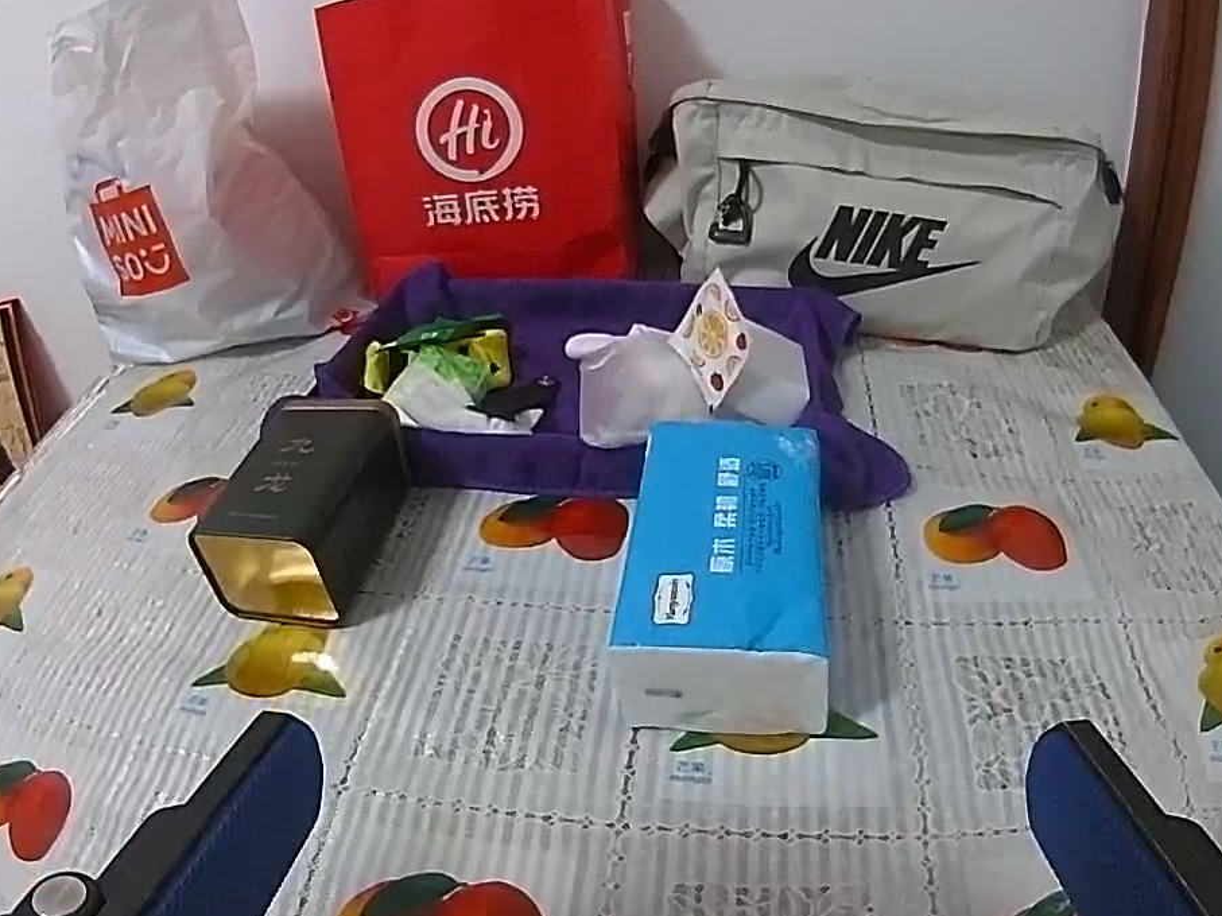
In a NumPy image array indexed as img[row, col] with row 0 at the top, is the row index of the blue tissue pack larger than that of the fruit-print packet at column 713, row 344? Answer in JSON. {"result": "yes"}
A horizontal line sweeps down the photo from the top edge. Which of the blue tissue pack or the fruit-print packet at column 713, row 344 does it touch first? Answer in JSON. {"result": "the fruit-print packet"}
